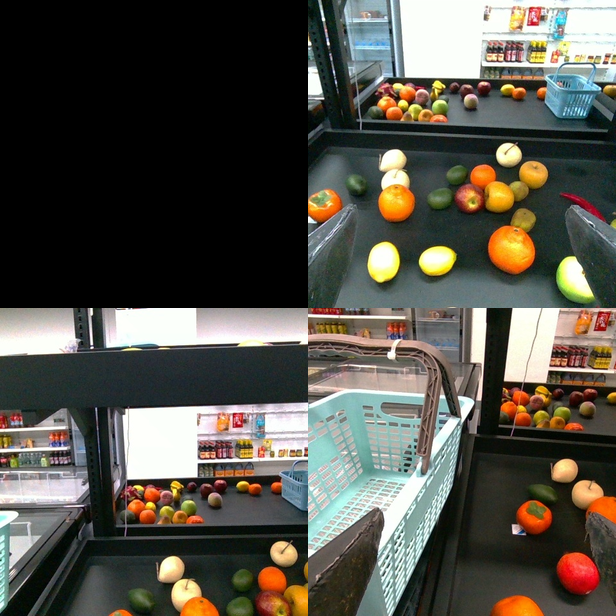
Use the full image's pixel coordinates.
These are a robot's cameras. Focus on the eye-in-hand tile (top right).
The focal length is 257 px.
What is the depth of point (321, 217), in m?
0.669
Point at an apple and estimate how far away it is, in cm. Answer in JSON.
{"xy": [469, 198], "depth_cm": 70.2}
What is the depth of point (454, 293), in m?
0.522
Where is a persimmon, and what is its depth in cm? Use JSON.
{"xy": [322, 204], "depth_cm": 67.0}
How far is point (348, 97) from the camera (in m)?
1.018
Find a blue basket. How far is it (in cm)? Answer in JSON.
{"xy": [572, 96], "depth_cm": 122.8}
